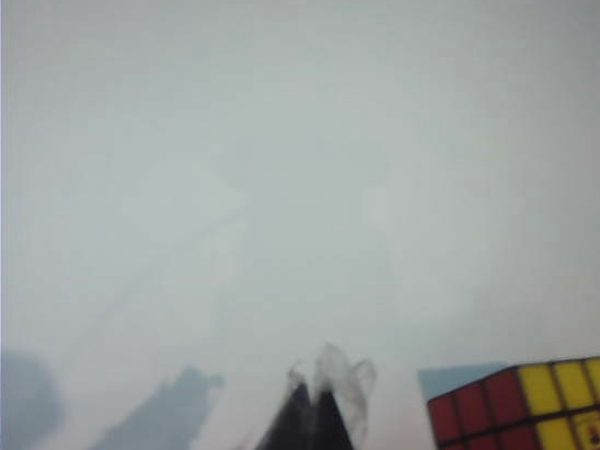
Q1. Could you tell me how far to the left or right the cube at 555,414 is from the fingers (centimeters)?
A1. right 8.0

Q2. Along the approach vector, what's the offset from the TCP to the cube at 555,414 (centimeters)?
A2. 5.9

